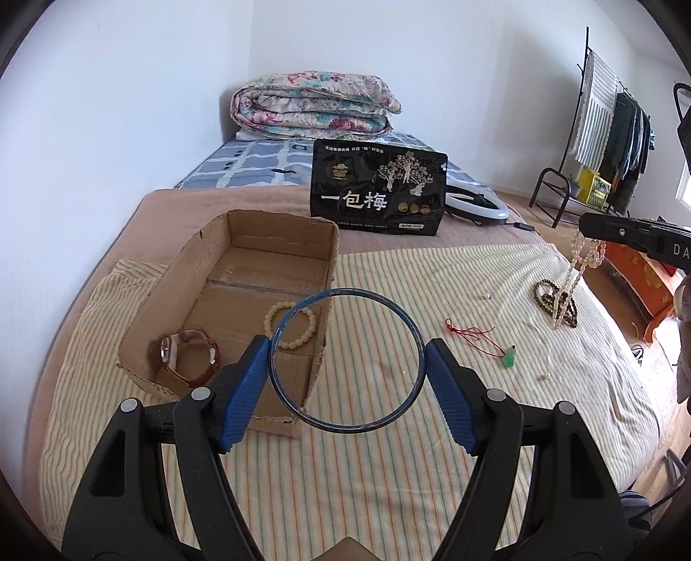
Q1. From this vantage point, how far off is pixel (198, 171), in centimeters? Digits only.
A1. 71

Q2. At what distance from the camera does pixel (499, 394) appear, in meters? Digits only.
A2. 0.07

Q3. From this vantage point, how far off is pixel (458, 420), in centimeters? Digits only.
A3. 7

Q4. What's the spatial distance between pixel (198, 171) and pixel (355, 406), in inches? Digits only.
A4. 32

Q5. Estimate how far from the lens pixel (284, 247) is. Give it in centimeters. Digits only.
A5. 37

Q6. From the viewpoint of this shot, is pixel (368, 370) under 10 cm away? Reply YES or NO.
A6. NO.

